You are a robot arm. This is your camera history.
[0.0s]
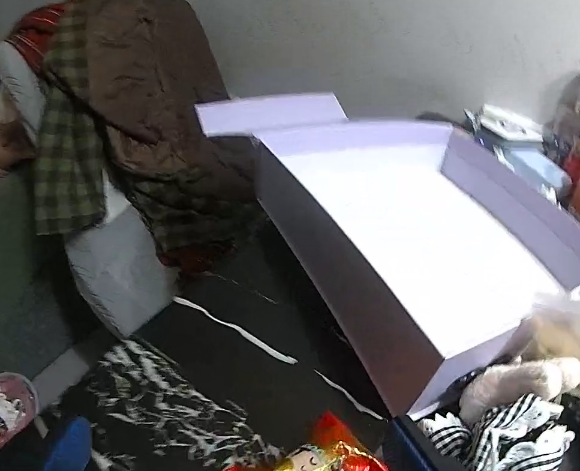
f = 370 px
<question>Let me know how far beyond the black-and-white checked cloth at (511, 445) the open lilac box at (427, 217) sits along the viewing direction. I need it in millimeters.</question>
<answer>207</answer>
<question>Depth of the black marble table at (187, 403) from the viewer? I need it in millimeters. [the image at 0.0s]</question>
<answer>167</answer>
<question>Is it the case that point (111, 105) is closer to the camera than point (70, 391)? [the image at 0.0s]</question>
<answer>nope</answer>
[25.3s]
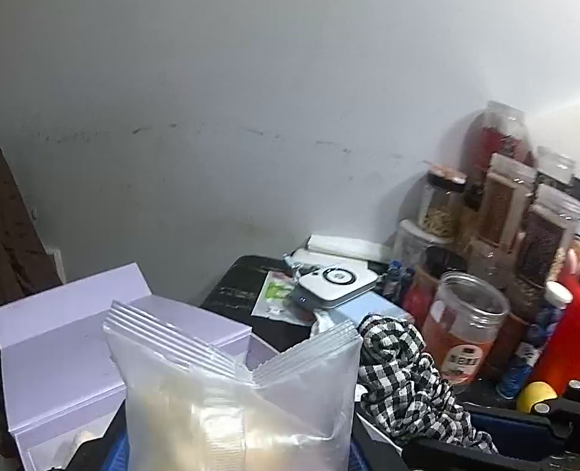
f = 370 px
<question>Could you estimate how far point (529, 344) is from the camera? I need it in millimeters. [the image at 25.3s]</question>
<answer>334</answer>
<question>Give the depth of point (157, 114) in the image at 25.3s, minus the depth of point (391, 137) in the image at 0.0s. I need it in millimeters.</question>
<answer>221</answer>
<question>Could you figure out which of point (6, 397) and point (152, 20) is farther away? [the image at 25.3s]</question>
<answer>point (152, 20)</answer>
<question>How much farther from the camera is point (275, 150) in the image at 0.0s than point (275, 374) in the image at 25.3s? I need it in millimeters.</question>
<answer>190</answer>
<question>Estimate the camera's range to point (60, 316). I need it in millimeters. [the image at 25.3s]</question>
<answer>387</answer>
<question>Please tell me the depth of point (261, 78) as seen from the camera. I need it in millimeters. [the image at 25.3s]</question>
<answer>511</answer>
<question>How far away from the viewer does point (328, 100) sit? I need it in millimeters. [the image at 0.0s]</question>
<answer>556</answer>
